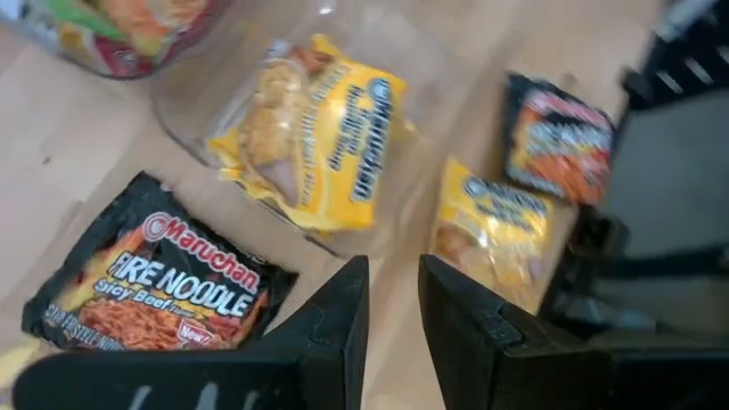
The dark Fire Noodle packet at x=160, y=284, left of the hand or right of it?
left
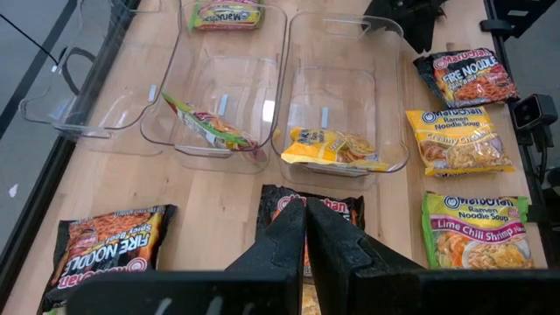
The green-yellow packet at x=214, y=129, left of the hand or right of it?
left
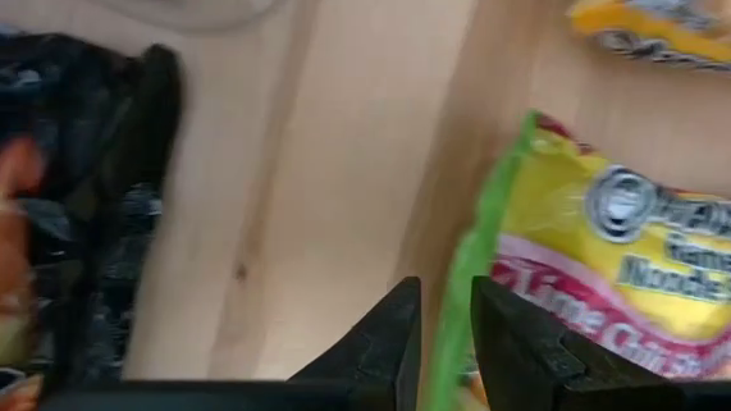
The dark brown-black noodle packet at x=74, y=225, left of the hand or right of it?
left
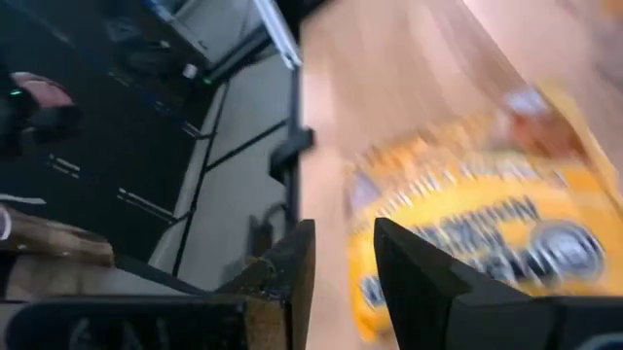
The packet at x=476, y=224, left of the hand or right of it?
right
